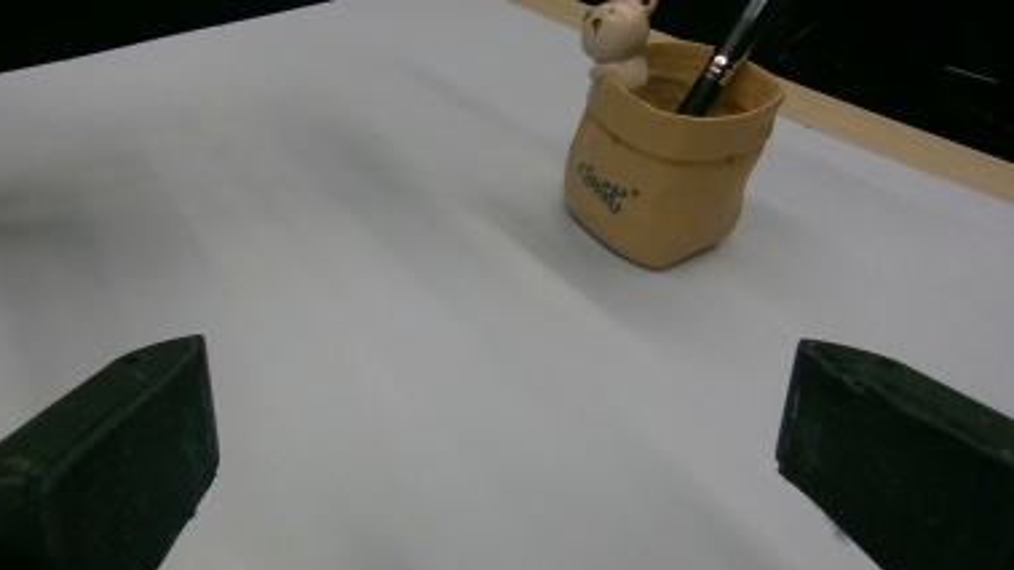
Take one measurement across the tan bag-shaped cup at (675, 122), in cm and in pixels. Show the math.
True span ~ 10.2 cm
Opposite edges: (626, 259), (704, 45)
Apparent span = sqrt((704 - 626)**2 + (259 - 45)**2) = 228 px
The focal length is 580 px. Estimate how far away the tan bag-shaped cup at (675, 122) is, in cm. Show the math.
Distance from the camera = focal length * true span / apparent span = 580 * 10.2 / 228 = 25.9 cm
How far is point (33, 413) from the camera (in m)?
0.223
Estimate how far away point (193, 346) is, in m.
0.086
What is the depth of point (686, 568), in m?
0.176
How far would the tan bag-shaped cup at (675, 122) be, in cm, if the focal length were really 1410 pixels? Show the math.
Distance from the camera = focal length * true span / apparent span = 1410 * 10.2 / 228 = 63.1 cm
